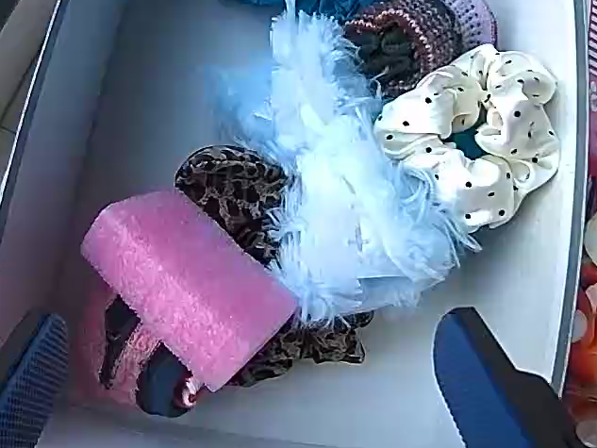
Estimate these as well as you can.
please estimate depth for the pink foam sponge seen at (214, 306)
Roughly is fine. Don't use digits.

Seven inches.

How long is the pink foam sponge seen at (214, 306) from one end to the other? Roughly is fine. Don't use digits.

Three inches.

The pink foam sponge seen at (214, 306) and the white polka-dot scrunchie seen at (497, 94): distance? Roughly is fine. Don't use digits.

Five inches.

